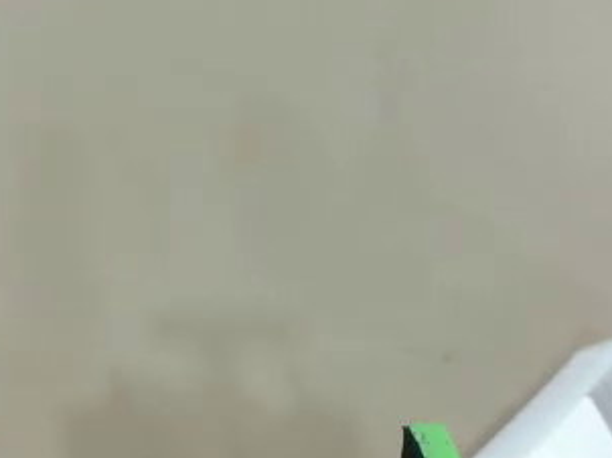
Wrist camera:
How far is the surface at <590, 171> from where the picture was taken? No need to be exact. About 0.47 metres
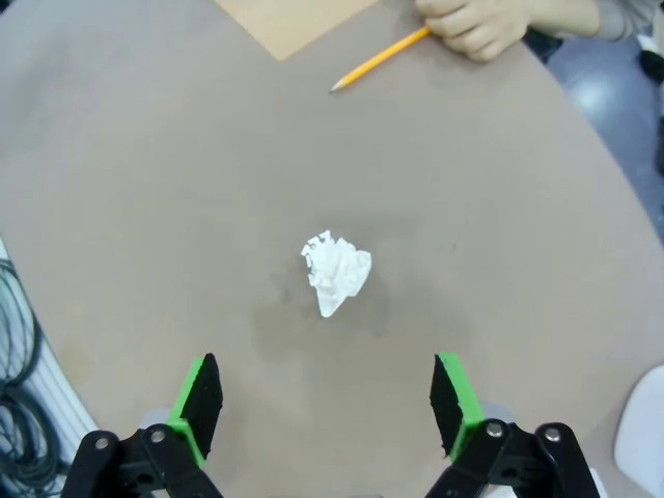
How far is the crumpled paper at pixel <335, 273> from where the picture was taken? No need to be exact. About 0.28 metres
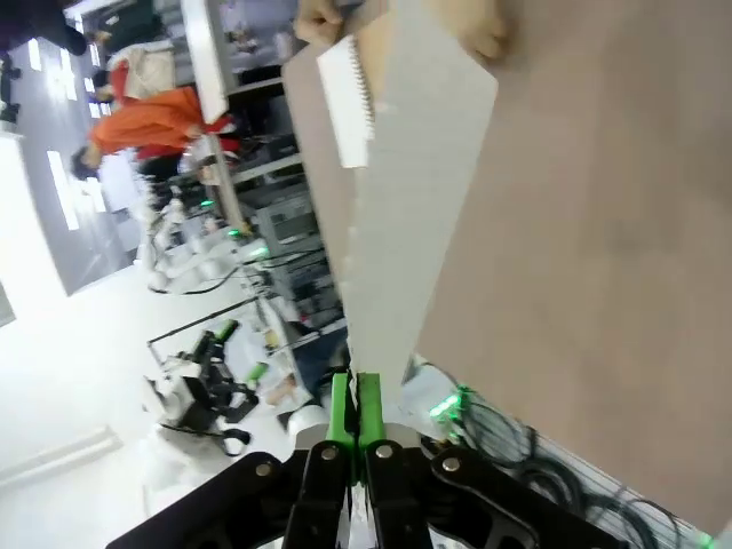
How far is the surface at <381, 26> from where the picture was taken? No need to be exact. About 0.47 metres
